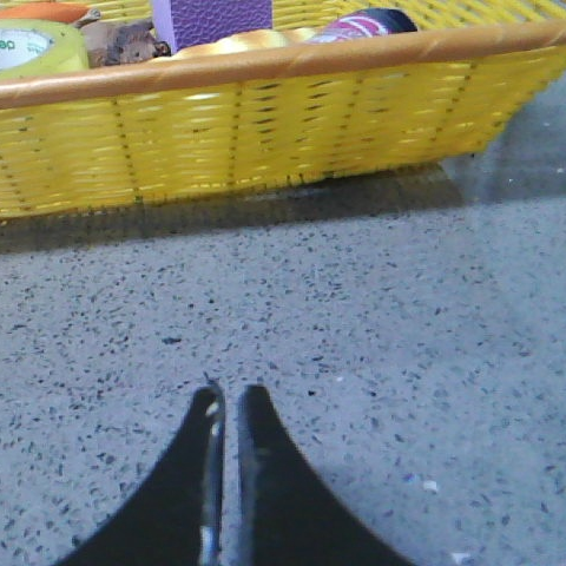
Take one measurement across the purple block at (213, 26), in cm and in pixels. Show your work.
Physical size ≈ 7.0 cm
Edges: (155, 26), (270, 26)
Size in pixels = 270 − 155 = 115 px
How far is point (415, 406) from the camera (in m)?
0.16
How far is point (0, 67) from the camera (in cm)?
31.0
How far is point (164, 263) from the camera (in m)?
0.22
